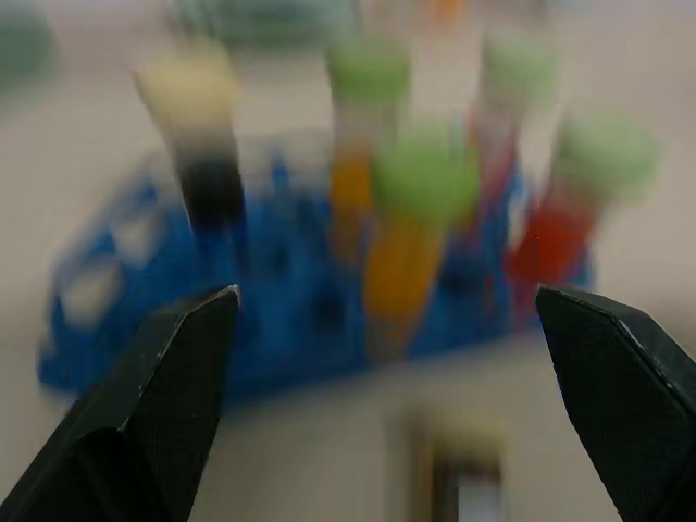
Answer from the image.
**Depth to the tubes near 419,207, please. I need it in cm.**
roughly 13.2 cm

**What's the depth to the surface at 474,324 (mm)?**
roughly 207 mm

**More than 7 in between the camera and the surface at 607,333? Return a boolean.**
false

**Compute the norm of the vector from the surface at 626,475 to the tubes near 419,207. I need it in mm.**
roughly 85 mm

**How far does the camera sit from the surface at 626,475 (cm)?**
roughly 6.9 cm

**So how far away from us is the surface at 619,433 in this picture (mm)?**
roughly 71 mm

